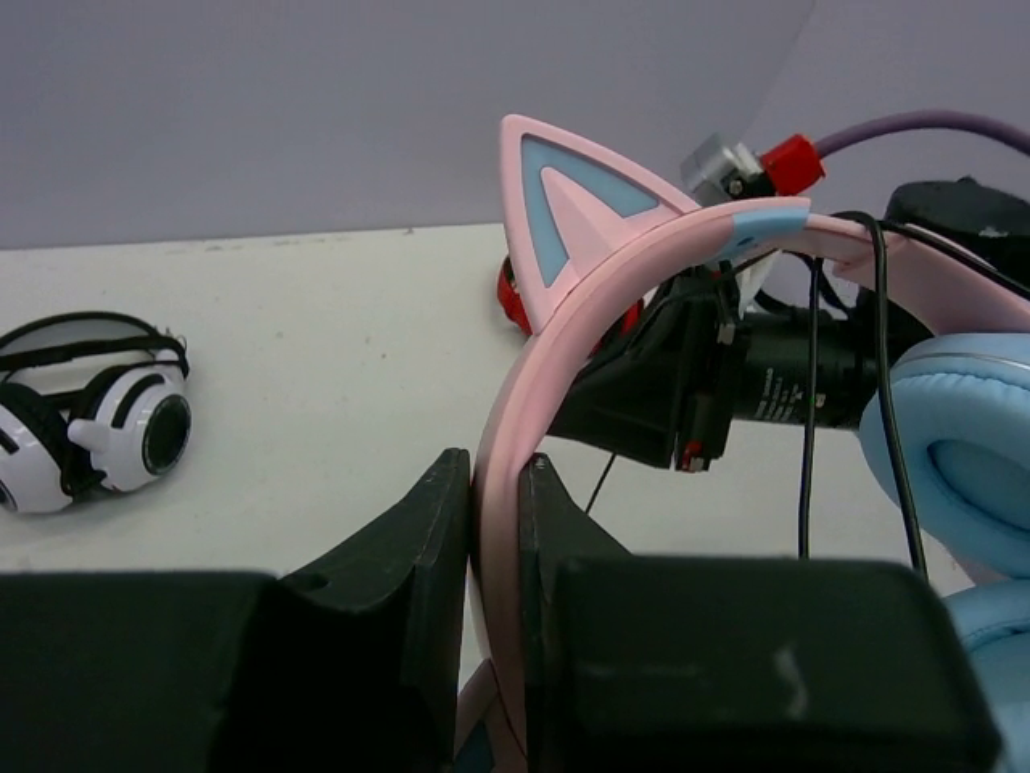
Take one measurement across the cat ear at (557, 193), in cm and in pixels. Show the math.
Actual size ~ 3.8 cm
Edge pixels: (502, 122), (607, 257)
Size in the image = sqrt((607 - 502)**2 + (257 - 122)**2) = 171 px
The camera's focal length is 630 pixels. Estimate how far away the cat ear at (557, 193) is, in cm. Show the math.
Distance from the camera = focal length * actual size / size in the image = 630 * 3.8 / 171 = 14.0 cm
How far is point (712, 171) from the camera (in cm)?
26.3
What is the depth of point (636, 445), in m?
0.329
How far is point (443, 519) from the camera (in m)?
0.100
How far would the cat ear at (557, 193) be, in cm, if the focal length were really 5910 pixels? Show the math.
Distance from the camera = focal length * actual size / size in the image = 5910 * 3.8 / 171 = 131.3 cm
